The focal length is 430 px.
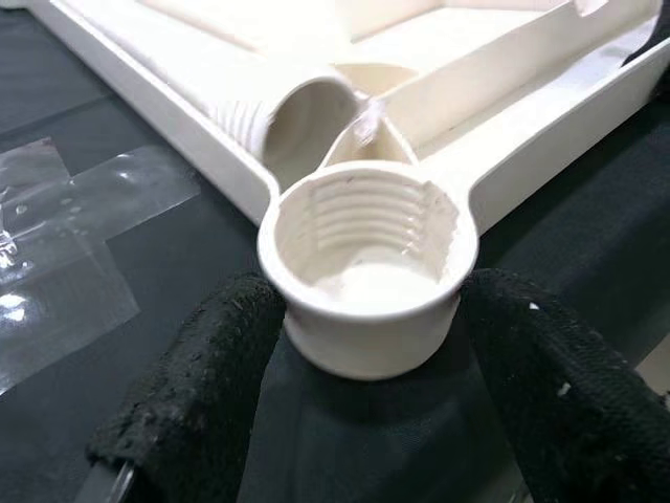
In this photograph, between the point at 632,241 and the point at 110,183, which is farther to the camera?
the point at 110,183

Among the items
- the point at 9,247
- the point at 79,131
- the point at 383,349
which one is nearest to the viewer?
the point at 383,349

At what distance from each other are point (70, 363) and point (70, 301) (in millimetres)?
27

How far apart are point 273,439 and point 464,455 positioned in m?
0.053

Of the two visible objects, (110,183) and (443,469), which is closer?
(443,469)

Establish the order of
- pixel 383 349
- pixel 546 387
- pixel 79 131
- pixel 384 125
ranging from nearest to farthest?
pixel 546 387
pixel 383 349
pixel 384 125
pixel 79 131

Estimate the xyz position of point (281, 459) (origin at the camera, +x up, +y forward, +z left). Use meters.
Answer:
(-0.057, 0.115, 0.015)

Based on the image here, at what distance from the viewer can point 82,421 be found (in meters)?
0.127

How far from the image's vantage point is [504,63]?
0.202m

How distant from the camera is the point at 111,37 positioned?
0.225m

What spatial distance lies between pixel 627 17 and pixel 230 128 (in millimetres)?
257

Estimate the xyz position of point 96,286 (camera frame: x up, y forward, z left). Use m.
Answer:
(-0.014, 0.162, 0.092)

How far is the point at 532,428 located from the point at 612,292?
0.094 metres

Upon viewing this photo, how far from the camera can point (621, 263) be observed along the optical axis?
0.147 metres

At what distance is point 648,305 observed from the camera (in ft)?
0.456

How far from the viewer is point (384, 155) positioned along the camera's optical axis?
0.147m

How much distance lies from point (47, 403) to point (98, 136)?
150mm

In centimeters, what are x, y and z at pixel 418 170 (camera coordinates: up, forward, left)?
(2.3, 12.2, -2.4)

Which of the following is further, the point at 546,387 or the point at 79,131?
the point at 79,131

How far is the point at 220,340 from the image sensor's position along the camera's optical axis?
6.8 cm

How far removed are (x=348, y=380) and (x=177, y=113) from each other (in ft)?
0.410

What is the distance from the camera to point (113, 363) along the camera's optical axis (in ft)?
0.458

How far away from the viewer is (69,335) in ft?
0.486
